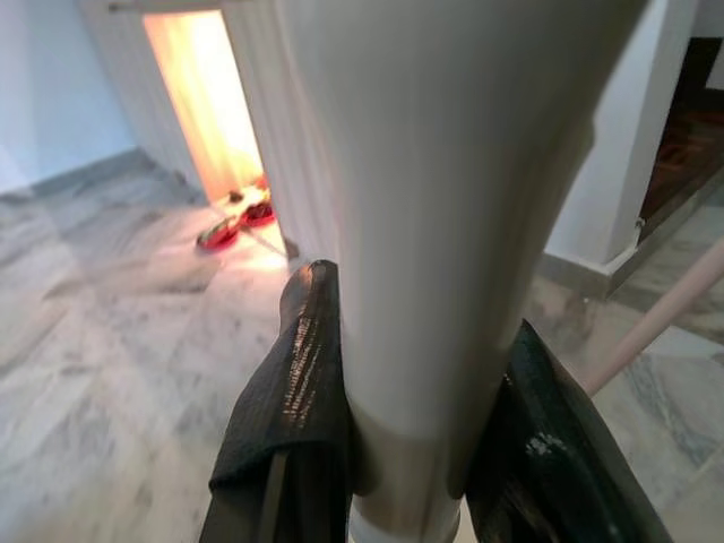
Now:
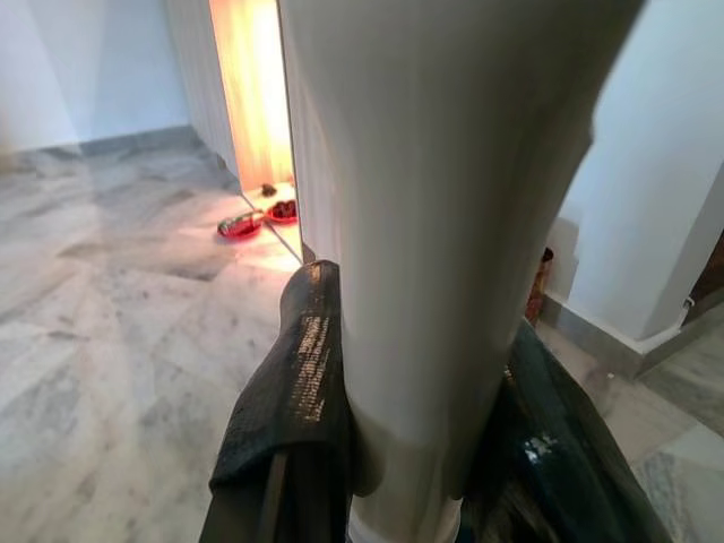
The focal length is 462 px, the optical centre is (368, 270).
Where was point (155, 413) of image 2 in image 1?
[188, 418]
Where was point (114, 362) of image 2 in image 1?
[134, 383]
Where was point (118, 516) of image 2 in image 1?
[180, 513]
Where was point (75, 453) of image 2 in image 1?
[122, 469]
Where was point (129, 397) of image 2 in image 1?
[158, 411]
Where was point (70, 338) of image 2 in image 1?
[83, 371]
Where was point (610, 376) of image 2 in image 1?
[586, 300]
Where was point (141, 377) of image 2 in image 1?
[164, 391]
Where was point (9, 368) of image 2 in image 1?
[31, 410]
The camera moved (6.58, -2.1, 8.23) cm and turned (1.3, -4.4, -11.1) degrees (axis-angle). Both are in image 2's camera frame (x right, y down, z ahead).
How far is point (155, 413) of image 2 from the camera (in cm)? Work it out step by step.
In image 1: (188, 418)
Lens distortion: small
With the camera's turn undone = (188, 418) rotated by (-1.3, 4.4, 11.1) degrees = (201, 392)
Shift in x = 201 - 155 = 46 px
Pixels from centre = 201 - 368 = -167 px
Depth = (focal length · move right - pixels from centre · move ahead) / shift = (462 · 6.58 - (-167) · 8.23) / 46 = (3039.96 - (-1374.41)) / 46 = 4414.37 / 46 = 96.0 cm
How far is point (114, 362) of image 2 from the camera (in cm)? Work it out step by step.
In image 1: (134, 383)
Lens distortion: small
With the camera's turn undone = (134, 383) rotated by (-1.3, 4.4, 11.1) degrees = (158, 347)
Shift in x = 158 - 114 = 44 px
Pixels from centre = 158 - 368 = -210 px
Depth = (focal length · move right - pixels from centre · move ahead) / shift = (462 · 6.58 - (-210) · 8.23) / 44 = (3039.96 - (-1728.3)) / 44 = 4768.26 / 44 = 108.4 cm
